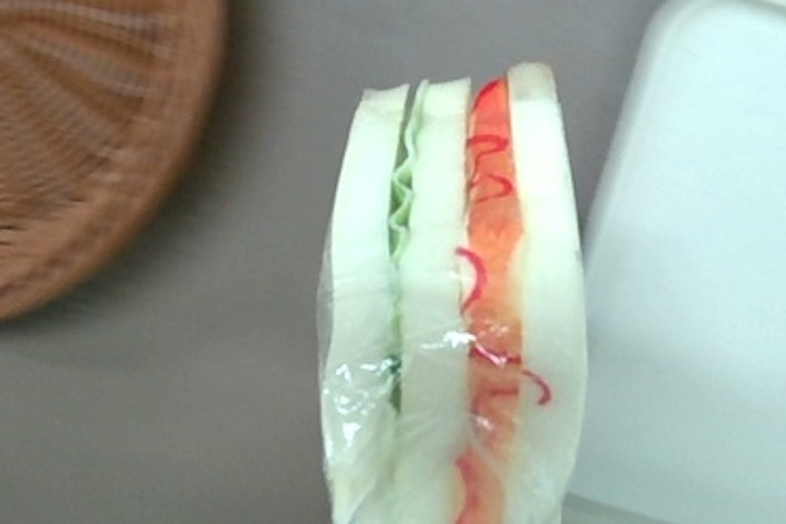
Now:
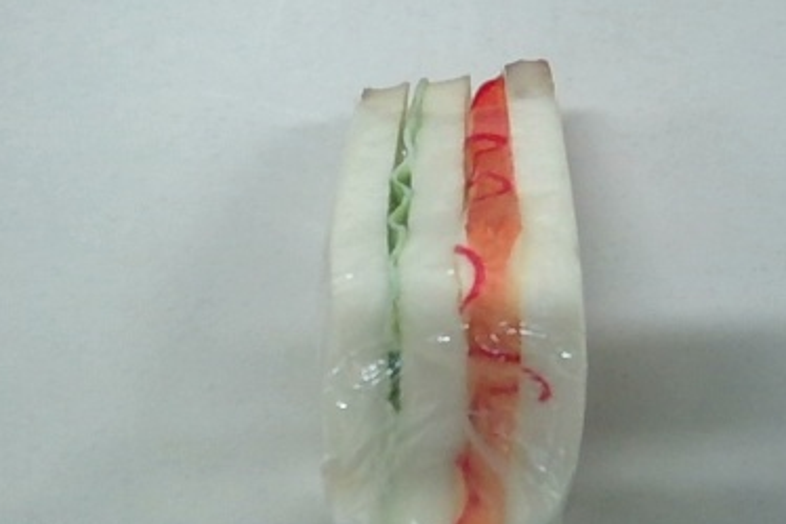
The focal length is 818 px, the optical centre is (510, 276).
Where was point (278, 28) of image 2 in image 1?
out of view
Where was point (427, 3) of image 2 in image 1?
out of view
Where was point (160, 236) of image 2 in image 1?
out of view
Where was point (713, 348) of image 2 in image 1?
out of view
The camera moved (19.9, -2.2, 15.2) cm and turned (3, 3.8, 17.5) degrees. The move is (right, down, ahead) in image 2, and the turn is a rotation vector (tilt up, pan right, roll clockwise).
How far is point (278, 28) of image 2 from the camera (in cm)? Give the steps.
Match in image 1: out of view, so can't triangulate
Depth ≈ 22.7 cm
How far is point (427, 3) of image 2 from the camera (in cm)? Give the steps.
Match in image 1: out of view, so can't triangulate
Depth ≈ 22.9 cm
